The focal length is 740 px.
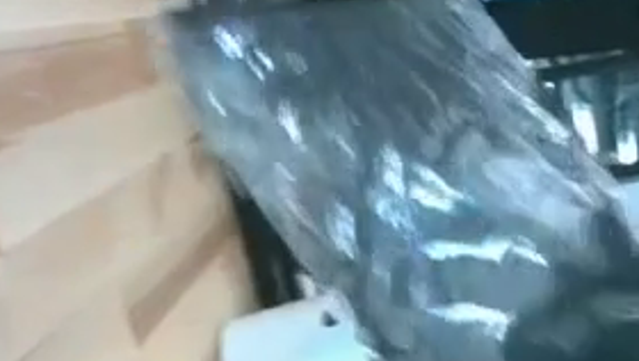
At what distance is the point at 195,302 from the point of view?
51.9cm

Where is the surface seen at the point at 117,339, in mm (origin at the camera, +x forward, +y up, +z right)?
(415, -86, -106)

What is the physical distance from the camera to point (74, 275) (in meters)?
0.388

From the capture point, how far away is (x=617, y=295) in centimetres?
14.9

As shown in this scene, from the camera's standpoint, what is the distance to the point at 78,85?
0.434m

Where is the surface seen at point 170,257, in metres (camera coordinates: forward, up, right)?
(0.499, -0.051, -0.094)

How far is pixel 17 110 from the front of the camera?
14.72 inches

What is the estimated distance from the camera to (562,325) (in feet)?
0.481

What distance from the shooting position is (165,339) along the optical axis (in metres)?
0.467

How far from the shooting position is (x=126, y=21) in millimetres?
508

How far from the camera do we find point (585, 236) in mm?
151

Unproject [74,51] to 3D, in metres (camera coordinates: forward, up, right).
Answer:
(0.436, 0.068, -0.129)

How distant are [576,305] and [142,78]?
16.17 inches

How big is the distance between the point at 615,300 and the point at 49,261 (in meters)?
0.293
